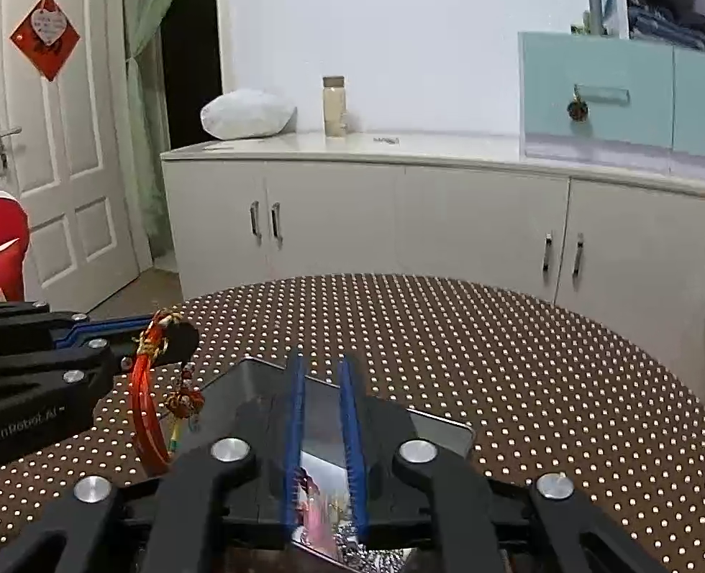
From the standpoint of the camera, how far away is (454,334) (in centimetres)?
39.8

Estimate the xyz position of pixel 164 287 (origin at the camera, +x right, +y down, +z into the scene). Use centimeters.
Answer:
(-95.6, 1.6, 212.9)

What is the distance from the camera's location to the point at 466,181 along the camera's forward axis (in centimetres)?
92.2

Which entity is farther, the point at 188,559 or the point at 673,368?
the point at 673,368

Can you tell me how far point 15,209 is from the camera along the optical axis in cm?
79.8

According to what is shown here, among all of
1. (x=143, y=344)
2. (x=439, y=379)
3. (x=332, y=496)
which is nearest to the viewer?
(x=143, y=344)

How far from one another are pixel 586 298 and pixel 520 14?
842 mm

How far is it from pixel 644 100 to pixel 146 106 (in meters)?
2.33

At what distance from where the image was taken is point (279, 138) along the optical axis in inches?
55.29

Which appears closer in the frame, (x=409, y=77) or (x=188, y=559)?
(x=188, y=559)

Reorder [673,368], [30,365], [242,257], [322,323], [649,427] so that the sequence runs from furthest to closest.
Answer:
1. [242,257]
2. [673,368]
3. [322,323]
4. [649,427]
5. [30,365]

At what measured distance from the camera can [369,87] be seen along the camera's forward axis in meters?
1.36

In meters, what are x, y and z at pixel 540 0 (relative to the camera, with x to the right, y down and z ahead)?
(0.575, -0.824, 1.025)

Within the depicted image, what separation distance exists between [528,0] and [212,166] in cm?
106.2

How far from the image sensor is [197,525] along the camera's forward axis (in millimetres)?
58

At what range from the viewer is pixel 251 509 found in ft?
0.22

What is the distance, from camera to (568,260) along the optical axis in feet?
2.92

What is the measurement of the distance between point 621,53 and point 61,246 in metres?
2.17

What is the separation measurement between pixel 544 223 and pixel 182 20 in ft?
6.56

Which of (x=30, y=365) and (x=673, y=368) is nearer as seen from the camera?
(x=30, y=365)

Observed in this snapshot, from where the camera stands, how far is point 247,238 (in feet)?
4.01

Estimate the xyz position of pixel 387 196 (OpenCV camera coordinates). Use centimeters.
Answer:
(8.2, -20.6, 101.0)

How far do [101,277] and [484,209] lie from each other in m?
1.87
